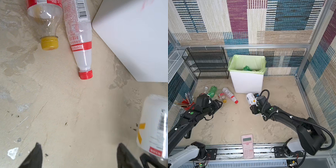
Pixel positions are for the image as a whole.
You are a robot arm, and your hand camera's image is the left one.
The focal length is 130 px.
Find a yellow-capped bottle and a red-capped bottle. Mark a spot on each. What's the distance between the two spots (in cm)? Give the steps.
Yellow-capped bottle: pixel (43, 9), depth ≈ 20.3 cm
Red-capped bottle: pixel (78, 23), depth ≈ 25.0 cm
Offset in the image plane ≈ 5.3 cm
Depth offset = 25.0 − 20.3 = 4.7 cm
Straight-line distance = √(offset in the image plane² + depth offset²) = √(5.3² + 4.7²) = 7.1 cm
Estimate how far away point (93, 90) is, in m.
0.329
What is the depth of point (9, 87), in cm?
21.7
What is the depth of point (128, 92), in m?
0.419
